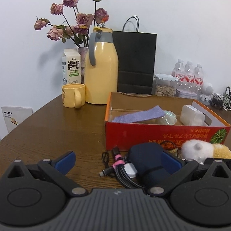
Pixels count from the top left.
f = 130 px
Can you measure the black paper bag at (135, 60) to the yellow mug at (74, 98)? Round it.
34cm
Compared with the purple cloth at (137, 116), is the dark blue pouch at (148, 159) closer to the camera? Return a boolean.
true
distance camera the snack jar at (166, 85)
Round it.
60cm
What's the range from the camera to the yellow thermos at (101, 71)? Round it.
49cm
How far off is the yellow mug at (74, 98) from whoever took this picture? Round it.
48cm
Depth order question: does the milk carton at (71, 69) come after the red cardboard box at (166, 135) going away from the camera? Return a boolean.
true
